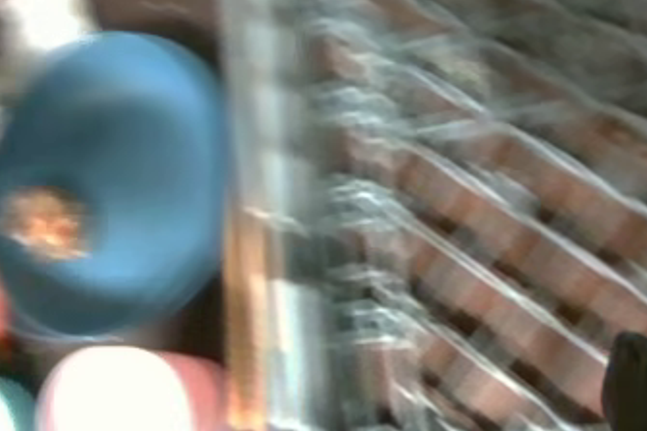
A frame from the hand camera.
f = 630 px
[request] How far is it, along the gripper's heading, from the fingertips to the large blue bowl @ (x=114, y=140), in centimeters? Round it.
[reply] 35
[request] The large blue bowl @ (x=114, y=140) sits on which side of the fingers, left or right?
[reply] left
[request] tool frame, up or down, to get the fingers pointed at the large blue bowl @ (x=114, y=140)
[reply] down
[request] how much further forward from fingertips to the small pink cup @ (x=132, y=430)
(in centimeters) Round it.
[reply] 16
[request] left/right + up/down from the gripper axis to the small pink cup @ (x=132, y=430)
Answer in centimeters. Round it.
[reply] left: 8 and down: 19
